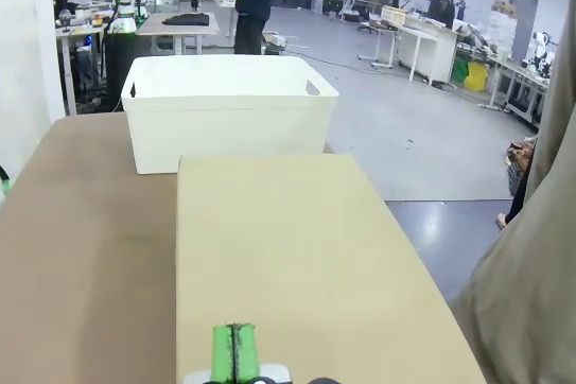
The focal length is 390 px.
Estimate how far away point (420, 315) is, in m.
0.277
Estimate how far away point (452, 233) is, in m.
2.123
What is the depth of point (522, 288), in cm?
38.9
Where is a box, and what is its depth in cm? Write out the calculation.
Pixel: (238, 105)
Edges: (128, 117), (335, 104)
Span in pixels = sqrt((335 - 128)^2 + (117 - 104)^2) = 207 px
Physical span: about 33.1 cm
Depth = focal length * physical span / span in pixels = 390 * 33.1 / 207 = 62.4 cm
